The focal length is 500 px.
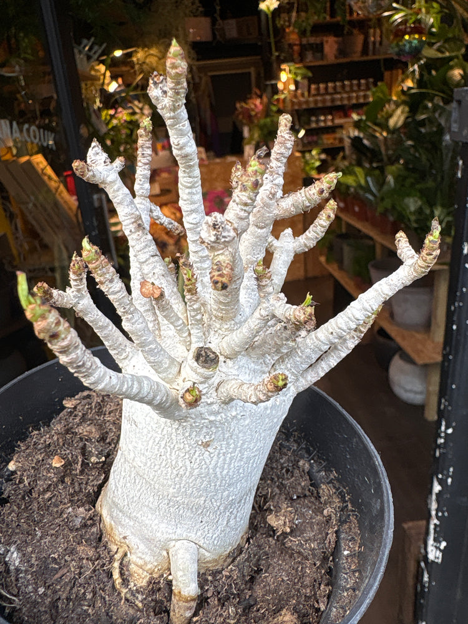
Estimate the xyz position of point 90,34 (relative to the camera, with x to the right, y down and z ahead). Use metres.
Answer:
(-0.40, -0.78, 1.39)

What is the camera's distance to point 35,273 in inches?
59.8

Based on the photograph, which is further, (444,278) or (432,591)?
(444,278)

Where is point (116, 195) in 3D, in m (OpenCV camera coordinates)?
(-0.12, -0.12, 0.52)

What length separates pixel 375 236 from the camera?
209cm

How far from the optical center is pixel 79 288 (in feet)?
1.73

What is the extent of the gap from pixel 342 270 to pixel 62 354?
2.38 m

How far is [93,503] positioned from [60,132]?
0.95 meters

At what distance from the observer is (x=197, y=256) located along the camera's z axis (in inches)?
21.9

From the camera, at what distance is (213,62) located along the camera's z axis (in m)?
2.39

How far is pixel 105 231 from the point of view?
1.45 metres

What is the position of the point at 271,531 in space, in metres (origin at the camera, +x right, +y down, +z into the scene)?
(0.05, 0.32, 0.73)

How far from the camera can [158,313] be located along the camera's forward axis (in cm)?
64

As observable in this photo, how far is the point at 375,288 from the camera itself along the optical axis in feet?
1.72

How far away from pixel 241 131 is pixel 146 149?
241 centimetres

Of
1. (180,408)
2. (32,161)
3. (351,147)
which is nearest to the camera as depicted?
(180,408)

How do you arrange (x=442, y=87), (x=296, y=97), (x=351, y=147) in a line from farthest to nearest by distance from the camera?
1. (x=296, y=97)
2. (x=351, y=147)
3. (x=442, y=87)

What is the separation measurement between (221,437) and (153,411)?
3.5 inches

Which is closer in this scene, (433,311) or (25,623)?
(25,623)

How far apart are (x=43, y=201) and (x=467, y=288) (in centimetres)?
118

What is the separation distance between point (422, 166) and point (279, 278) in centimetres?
130

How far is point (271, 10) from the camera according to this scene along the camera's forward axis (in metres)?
2.44

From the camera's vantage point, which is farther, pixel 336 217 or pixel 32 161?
pixel 336 217
